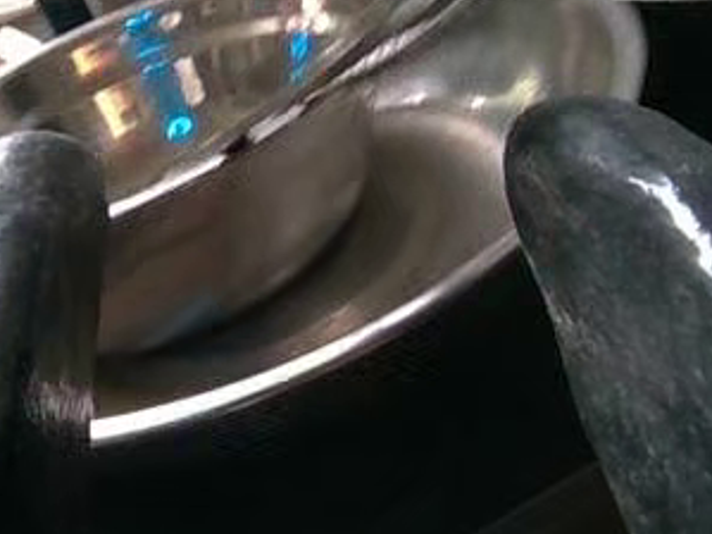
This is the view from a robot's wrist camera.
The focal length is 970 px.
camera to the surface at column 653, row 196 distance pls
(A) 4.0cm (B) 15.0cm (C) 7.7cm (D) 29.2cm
C
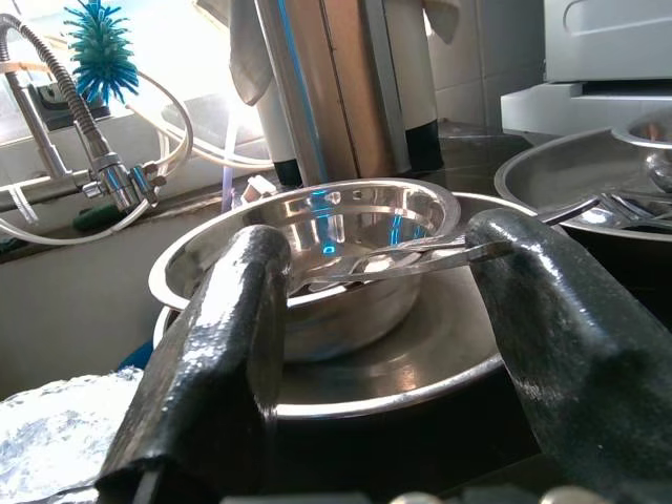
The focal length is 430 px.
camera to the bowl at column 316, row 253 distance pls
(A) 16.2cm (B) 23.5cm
B
